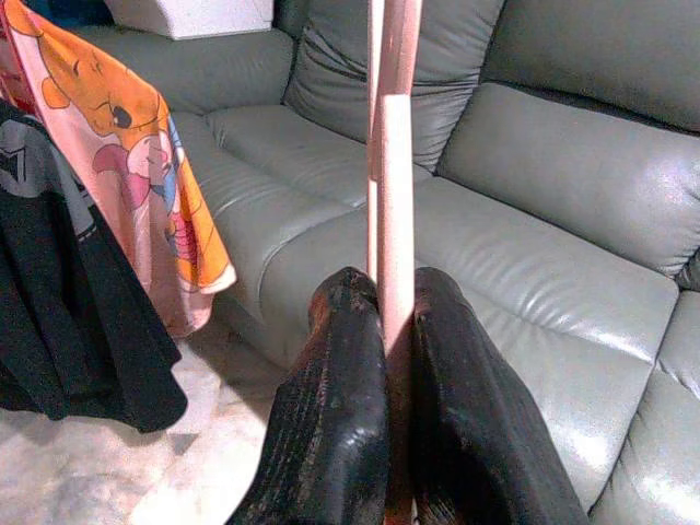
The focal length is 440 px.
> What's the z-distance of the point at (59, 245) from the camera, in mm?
589
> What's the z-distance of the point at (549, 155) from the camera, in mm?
900
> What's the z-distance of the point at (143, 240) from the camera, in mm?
703
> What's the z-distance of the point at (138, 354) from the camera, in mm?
709
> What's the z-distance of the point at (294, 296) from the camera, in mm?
695
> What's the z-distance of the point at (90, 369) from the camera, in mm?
710
